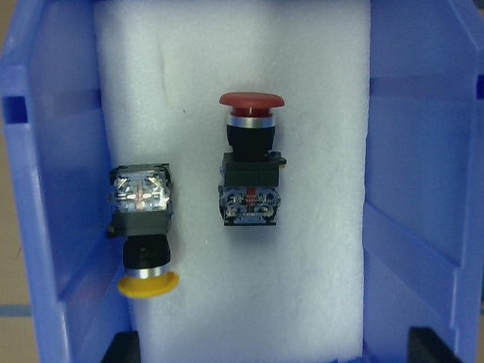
Operator: Would the tool's pointing direction hit within 20 millimeters of the foam near [267, 297]? Reply YES or NO.
Robot: NO
Operator: Would the tool's pointing direction hit within 50 millimeters of the red cap near [247, 103]? Reply YES or NO.
Robot: NO
Operator: Along the gripper's axis, how far is the foam near [267, 297] ahead of the jaws?
Robot: 137 millimeters
Operator: How far forward is the red cap near [247, 103], measured from the fingertips along where the gripper points?
Robot: 95 millimeters
